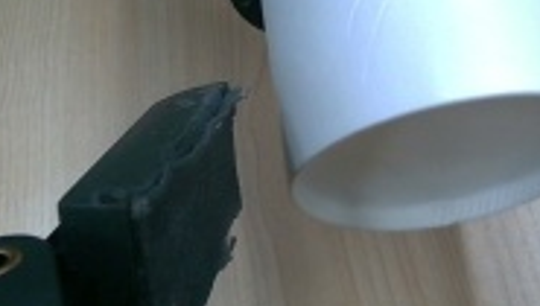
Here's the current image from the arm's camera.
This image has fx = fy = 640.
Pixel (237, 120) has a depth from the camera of 0.211 m.
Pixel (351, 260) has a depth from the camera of 0.181 m.
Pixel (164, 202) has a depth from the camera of 0.074 m.
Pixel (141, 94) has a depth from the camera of 0.226 m.
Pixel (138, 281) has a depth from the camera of 0.072 m.
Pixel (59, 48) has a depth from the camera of 0.244 m.
